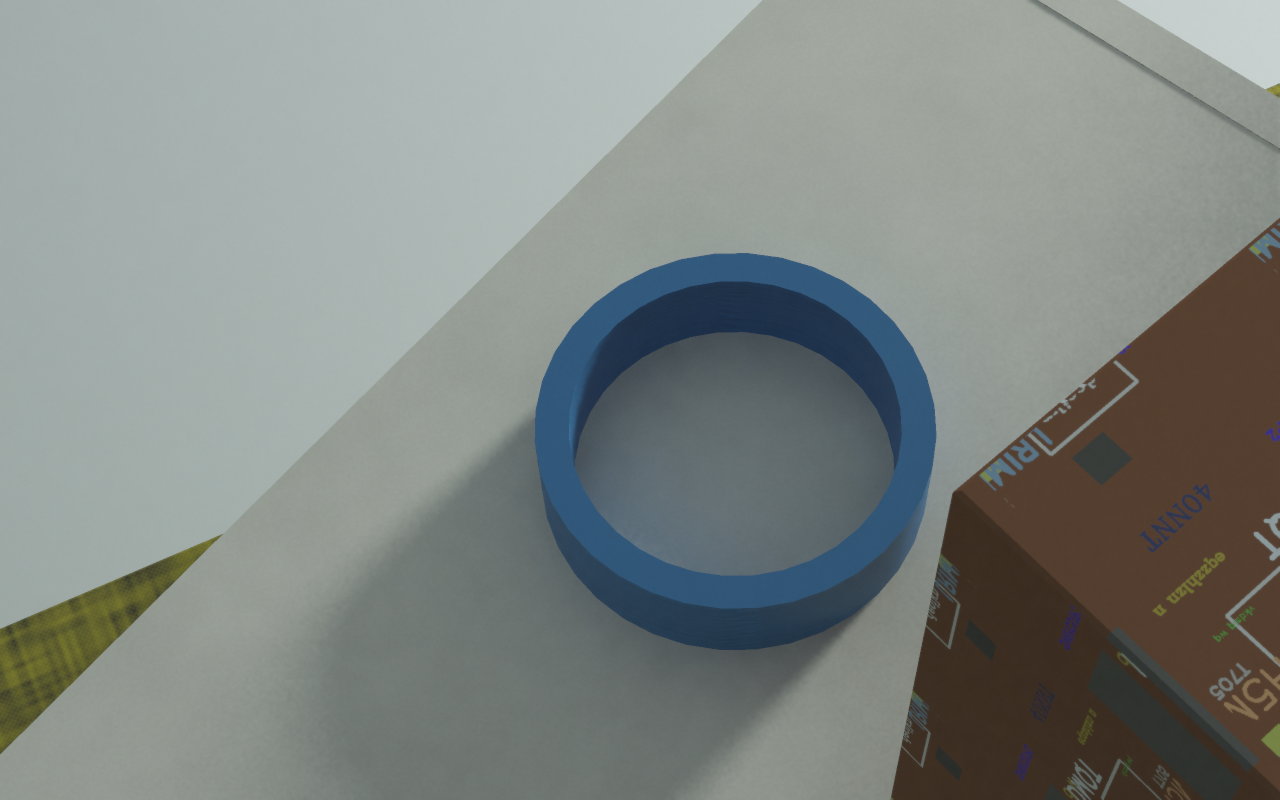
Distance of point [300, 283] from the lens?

~180.2 centimetres.

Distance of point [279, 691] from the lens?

~52.7 centimetres.

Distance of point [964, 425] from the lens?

~55.4 centimetres.

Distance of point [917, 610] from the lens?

~53.2 centimetres.

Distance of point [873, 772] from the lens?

~51.4 centimetres.

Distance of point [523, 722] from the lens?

~52.2 centimetres.

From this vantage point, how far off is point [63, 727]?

~52.4 centimetres.

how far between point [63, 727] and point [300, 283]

~129.5 centimetres.

